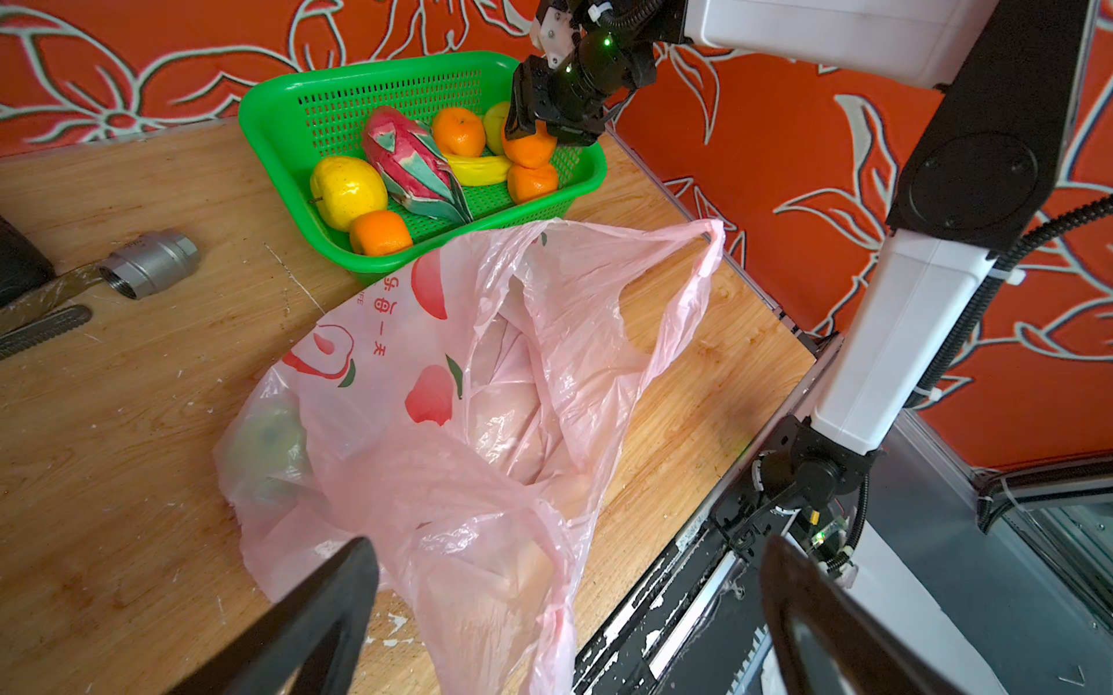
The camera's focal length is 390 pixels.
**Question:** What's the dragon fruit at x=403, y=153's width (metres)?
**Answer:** Looks like 0.075 metres.

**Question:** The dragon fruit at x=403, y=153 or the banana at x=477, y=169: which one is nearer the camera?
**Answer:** I'd say the dragon fruit.

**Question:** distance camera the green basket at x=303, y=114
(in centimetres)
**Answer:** It's about 45.4 centimetres away.

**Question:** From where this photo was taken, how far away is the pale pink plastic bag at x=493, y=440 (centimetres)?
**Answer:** 41.3 centimetres from the camera.

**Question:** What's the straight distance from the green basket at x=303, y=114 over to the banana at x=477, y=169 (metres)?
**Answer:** roughly 0.206 metres

